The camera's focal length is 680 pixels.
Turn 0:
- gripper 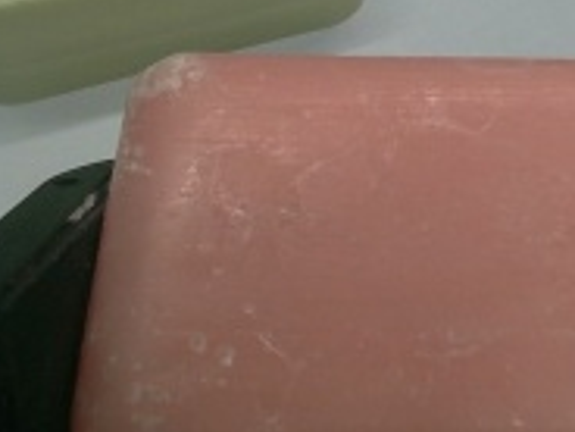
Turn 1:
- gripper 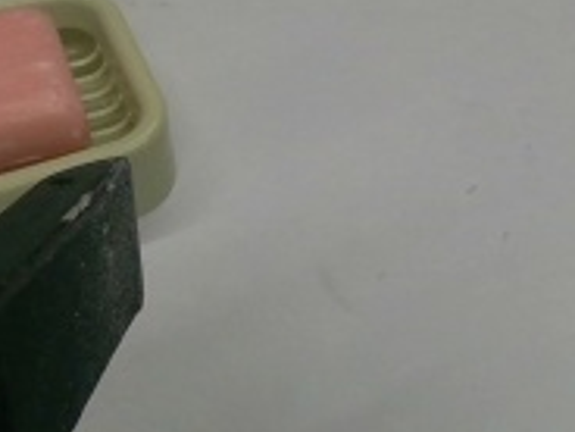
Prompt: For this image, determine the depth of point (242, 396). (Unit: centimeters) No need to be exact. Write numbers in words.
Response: Twenty-one centimetres

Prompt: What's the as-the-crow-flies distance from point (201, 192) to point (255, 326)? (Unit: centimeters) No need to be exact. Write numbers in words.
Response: Five centimetres

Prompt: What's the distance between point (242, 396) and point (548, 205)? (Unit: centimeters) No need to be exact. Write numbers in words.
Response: Fourteen centimetres

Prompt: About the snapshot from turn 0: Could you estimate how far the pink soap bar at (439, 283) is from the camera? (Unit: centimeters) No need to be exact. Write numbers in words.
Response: Seven centimetres

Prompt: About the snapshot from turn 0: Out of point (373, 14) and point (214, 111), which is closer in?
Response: Point (214, 111)

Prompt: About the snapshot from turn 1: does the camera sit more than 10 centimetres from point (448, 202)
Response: Yes

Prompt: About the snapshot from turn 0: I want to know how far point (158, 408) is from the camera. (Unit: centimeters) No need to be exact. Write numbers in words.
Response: Seven centimetres

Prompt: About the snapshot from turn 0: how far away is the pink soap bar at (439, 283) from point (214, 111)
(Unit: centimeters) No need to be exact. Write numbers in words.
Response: Three centimetres

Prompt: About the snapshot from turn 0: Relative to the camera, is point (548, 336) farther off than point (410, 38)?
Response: No

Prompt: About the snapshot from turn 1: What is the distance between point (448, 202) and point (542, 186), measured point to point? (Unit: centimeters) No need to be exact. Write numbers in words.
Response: Four centimetres

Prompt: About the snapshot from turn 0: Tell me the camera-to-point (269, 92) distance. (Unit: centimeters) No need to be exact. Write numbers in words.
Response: Eight centimetres

